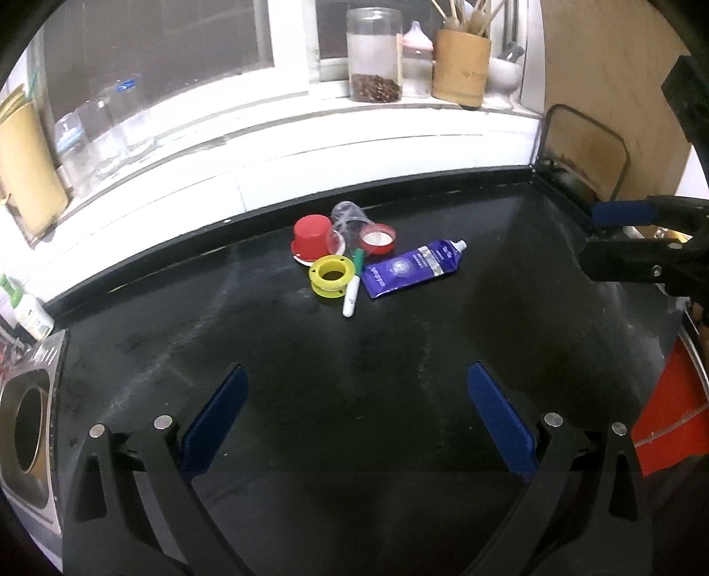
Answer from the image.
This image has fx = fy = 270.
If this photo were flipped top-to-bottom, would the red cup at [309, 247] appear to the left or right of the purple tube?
left
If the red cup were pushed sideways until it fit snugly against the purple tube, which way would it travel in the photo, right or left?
right
